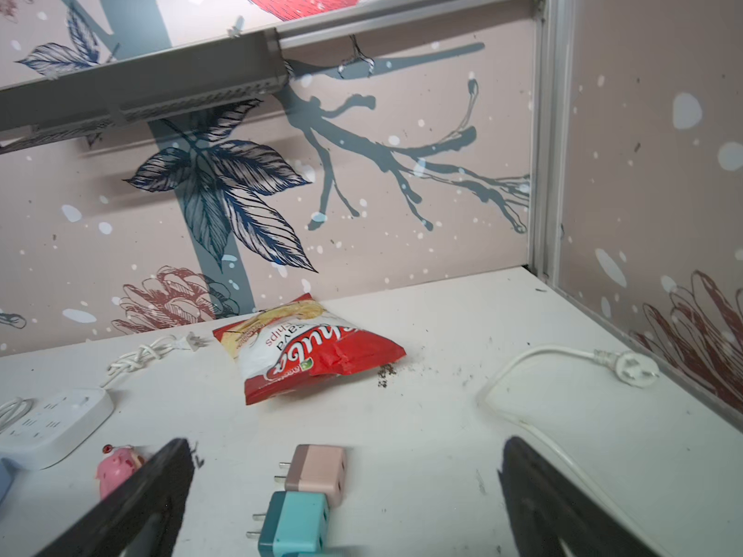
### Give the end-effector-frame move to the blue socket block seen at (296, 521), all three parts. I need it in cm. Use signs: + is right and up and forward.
[-3.6, -17.5, 7.1]

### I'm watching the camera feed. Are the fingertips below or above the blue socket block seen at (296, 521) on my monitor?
above

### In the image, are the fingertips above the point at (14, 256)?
no

